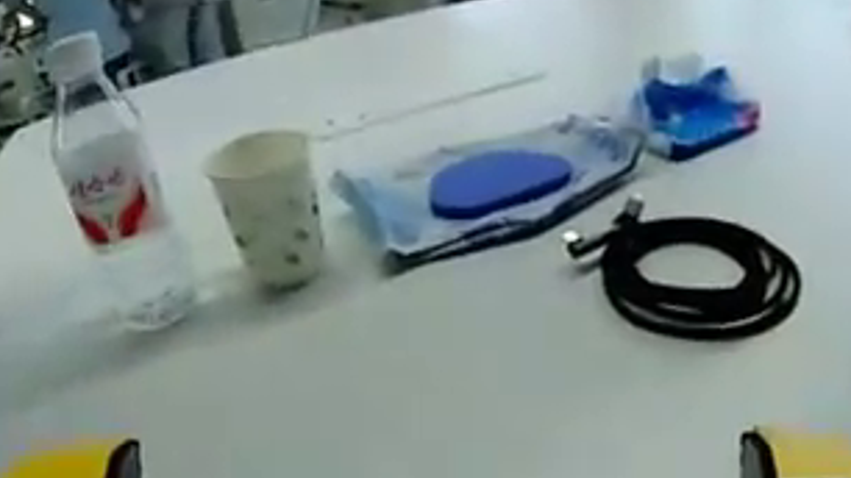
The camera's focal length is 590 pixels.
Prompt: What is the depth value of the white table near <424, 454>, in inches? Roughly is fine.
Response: About 9 inches

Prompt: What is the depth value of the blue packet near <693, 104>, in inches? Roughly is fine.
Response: About 19 inches

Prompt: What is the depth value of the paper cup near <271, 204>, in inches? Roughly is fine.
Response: About 13 inches

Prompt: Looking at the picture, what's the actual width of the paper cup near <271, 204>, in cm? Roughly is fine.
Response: About 6 centimetres

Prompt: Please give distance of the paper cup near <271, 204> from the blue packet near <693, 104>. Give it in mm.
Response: About 376 millimetres

